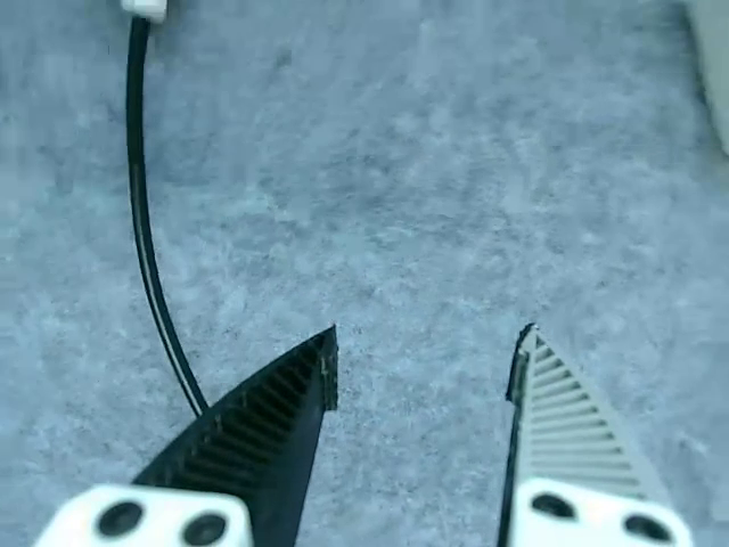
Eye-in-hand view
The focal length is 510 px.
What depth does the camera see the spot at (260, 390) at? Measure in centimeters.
The camera is 10.5 cm from the spot at (260, 390).
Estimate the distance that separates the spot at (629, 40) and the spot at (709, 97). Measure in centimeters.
I'd say 2.8 cm.
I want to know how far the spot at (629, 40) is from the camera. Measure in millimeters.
The spot at (629, 40) sits about 140 mm away.
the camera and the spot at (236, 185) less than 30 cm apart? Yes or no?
Yes
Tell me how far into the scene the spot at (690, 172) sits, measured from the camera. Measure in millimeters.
Estimated at 148 mm.
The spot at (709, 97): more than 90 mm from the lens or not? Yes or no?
Yes
